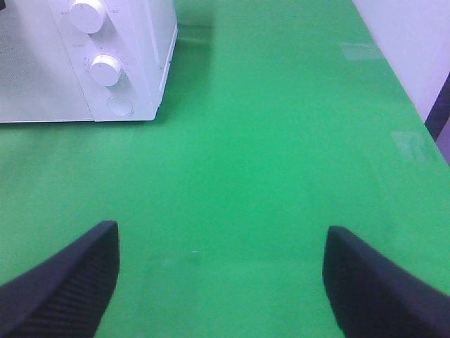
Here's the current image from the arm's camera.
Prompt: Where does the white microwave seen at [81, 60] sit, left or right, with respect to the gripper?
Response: Left.

